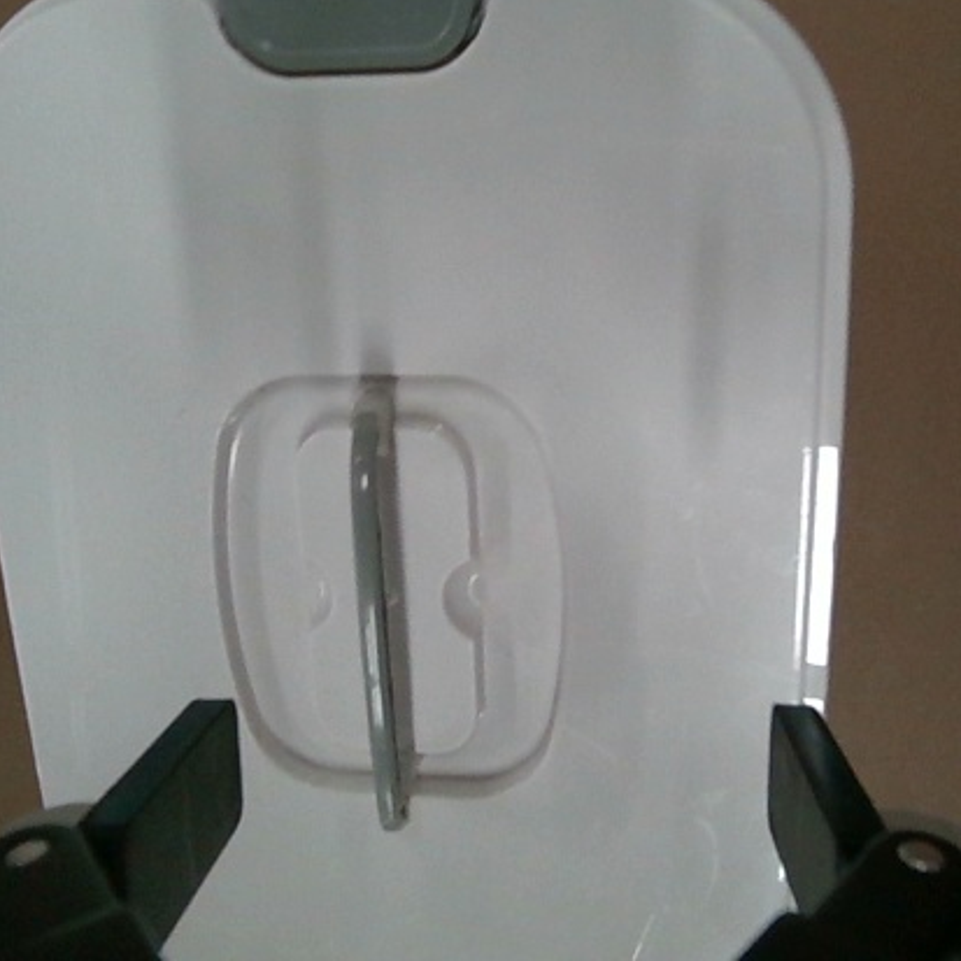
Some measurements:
Give the horizontal offset in the image from the fingertips to the thin grey handle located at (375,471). In cm, please.
left: 3.8
Give the horizontal offset in the image from the fingertips to the lid. In cm, please.
left: 2.9
In this wrist-cam shot, should you move up or down to point straight at the lid?
up
To point directly at the thin grey handle, which way does the arm need to shift in the wrist camera view, upward or downward?
up
